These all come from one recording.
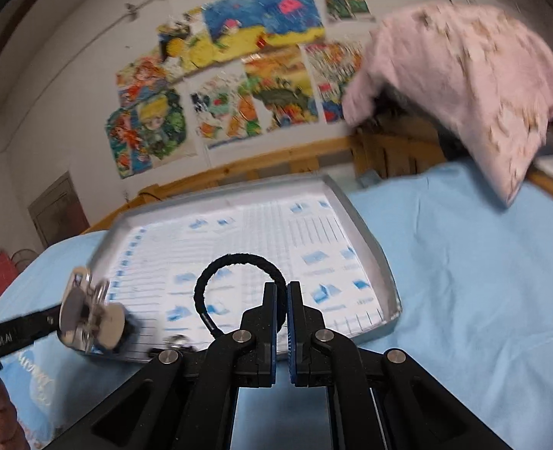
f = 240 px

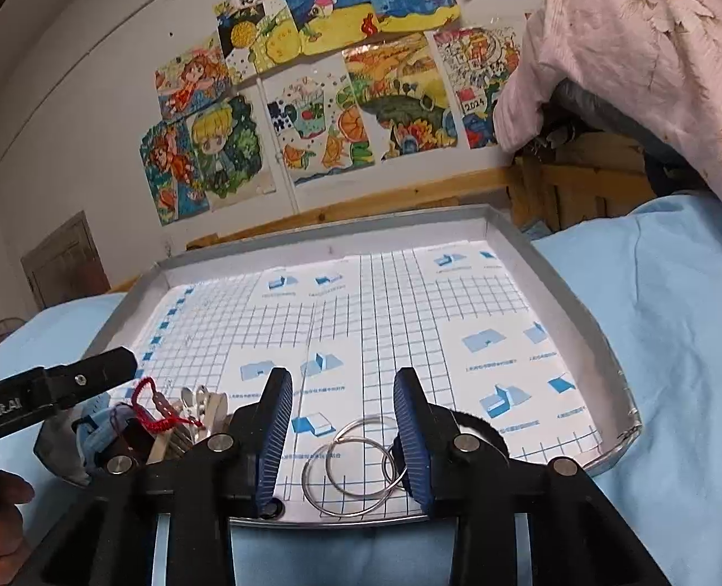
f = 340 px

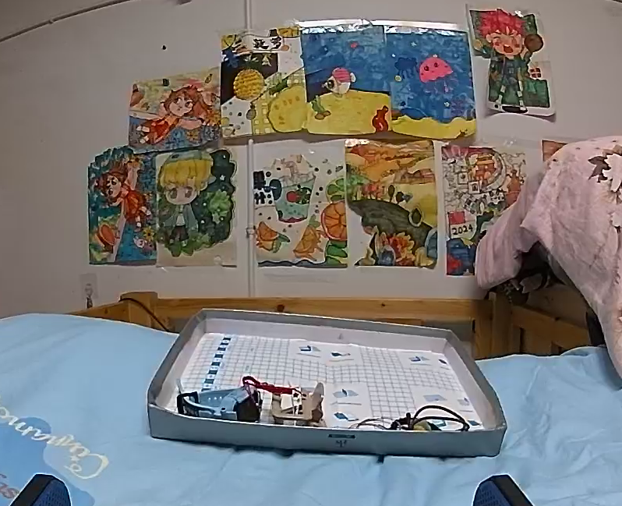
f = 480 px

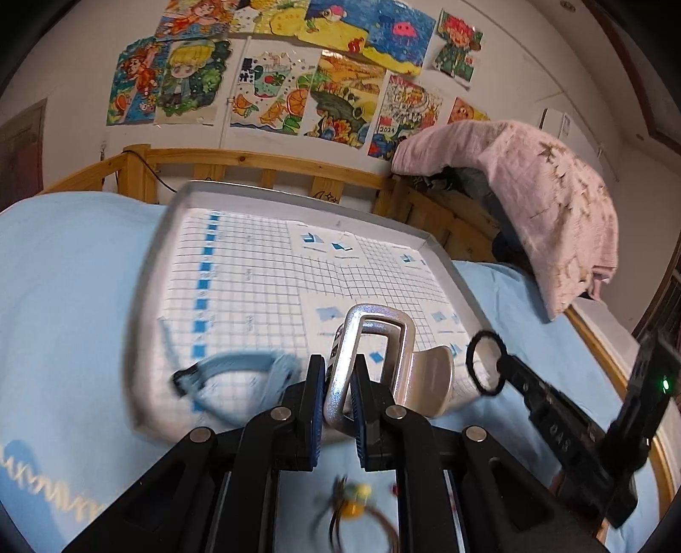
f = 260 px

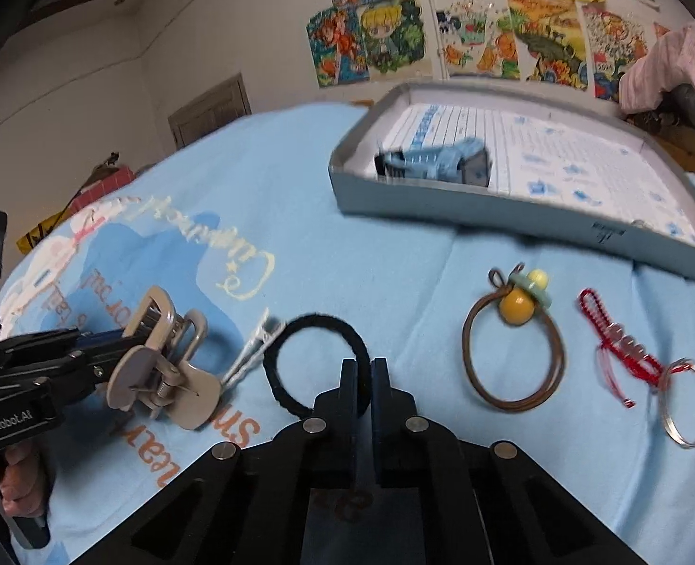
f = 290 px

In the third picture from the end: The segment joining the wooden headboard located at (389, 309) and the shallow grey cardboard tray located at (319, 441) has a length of 36.5 in.
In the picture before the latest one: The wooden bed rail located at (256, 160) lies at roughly 32.1 in from the camera.
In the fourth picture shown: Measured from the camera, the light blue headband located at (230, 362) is 6.1 in away.
